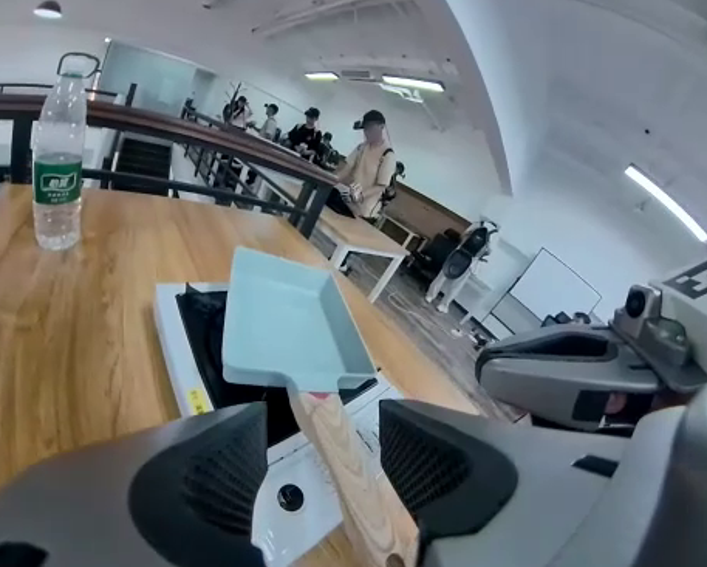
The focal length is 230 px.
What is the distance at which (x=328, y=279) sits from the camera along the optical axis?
1.204ft

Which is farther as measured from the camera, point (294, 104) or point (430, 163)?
point (294, 104)

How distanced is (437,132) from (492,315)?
11.405 feet

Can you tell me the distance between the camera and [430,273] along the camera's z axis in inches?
163.28

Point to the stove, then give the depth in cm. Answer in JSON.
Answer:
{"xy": [186, 361], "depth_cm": 18.9}

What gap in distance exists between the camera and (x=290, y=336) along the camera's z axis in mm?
269

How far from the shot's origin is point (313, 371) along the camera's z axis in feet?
0.810

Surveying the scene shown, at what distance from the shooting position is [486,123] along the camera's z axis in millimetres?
1815

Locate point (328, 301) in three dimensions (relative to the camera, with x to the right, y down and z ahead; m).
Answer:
(-0.037, 0.027, 0.346)

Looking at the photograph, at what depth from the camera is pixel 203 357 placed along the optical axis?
0.204 m

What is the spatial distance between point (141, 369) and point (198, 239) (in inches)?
15.21

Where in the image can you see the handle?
[356,501]

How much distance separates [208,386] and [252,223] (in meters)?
0.675

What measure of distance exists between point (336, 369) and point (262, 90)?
6.808 meters

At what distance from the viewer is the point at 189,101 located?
3600 mm

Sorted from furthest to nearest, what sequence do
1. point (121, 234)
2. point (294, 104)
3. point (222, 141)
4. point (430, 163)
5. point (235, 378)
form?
point (294, 104) → point (430, 163) → point (222, 141) → point (121, 234) → point (235, 378)

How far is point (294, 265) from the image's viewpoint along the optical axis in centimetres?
33.4

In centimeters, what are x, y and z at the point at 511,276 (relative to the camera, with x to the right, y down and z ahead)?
(253.7, -11.8, 347.8)

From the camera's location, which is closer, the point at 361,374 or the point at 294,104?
the point at 361,374

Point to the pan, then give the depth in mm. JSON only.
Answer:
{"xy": [288, 330], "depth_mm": 275}
